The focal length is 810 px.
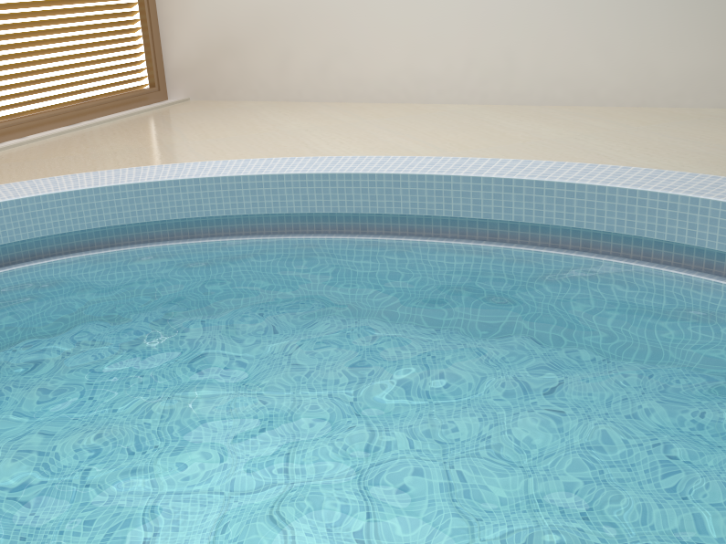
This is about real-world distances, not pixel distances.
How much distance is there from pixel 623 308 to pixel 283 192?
171 cm

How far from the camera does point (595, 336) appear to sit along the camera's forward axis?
2828mm

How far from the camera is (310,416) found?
241 cm

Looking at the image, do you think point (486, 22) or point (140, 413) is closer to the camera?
point (140, 413)

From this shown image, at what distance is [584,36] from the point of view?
5547mm

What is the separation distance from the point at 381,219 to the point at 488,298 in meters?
0.99

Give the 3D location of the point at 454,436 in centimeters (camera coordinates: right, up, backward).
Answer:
(25, -46, -227)

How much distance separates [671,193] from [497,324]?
0.95 meters

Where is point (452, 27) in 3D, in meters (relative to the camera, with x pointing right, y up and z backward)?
(0.65, 1.78, -5.89)

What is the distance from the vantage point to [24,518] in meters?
2.01

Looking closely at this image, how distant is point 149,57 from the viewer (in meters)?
6.90

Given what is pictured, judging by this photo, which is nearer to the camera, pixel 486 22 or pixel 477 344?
pixel 477 344

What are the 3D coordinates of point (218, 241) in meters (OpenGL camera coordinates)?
(-0.72, 0.15, -4.04)

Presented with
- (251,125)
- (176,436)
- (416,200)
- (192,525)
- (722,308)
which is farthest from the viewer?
(251,125)

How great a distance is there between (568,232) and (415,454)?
1801 mm

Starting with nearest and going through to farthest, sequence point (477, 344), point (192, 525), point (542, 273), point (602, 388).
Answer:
point (192, 525) < point (602, 388) < point (477, 344) < point (542, 273)

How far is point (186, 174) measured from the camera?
13.0 ft

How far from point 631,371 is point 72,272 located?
2485 mm

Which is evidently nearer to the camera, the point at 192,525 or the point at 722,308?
the point at 192,525

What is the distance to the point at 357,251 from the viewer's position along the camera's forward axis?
3798 millimetres

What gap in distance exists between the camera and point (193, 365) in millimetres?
2762

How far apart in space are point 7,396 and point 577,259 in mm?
2334

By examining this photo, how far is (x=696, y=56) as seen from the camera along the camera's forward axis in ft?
17.4
